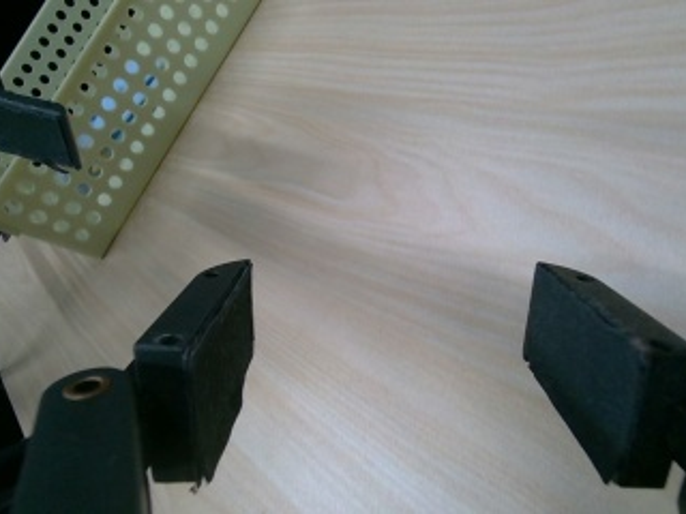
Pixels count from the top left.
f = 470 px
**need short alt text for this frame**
Open black gripper jaws over a light wood-grain surface, with a pale yellow-green perforated basket at the upper left.

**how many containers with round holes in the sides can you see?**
Just one

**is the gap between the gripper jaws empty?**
Yes, nothing is held between the jaws.

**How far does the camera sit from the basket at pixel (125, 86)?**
12.6 inches.

